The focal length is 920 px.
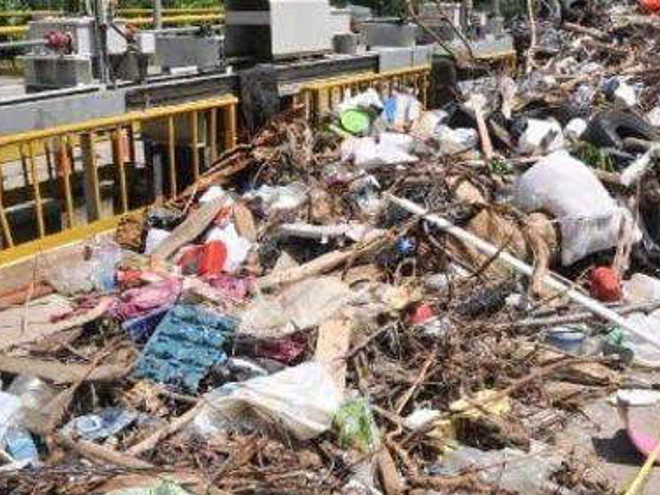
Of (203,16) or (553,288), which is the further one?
(203,16)

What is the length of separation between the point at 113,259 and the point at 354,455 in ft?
12.2

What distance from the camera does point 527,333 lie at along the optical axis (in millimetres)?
6080

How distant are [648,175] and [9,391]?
210 inches

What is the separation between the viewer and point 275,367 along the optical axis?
5371mm

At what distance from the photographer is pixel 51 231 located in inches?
359

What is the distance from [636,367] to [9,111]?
5372 mm

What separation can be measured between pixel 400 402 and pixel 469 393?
0.43m

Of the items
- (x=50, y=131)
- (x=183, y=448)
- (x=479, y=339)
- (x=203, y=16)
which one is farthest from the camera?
(x=203, y=16)

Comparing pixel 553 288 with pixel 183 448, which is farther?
pixel 553 288

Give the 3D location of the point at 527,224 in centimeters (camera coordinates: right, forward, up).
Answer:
(150, 696, 17)

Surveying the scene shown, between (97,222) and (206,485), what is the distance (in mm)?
4734

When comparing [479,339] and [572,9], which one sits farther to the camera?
[572,9]

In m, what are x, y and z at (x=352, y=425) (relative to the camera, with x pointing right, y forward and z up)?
(0.12, 4.69, -0.91)

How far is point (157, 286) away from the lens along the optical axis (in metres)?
6.32

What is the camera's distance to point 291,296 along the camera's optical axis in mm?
5928

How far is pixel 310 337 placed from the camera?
5.56 m

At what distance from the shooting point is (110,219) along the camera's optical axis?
8542 millimetres

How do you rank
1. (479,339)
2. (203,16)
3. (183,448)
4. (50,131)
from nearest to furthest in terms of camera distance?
(183,448), (479,339), (50,131), (203,16)

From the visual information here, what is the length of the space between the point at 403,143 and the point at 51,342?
4.41 m

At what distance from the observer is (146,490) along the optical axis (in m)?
4.14

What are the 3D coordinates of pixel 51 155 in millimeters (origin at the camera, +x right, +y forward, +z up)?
(-3207, 10565, 1055)

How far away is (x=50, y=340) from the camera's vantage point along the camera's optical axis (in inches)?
230
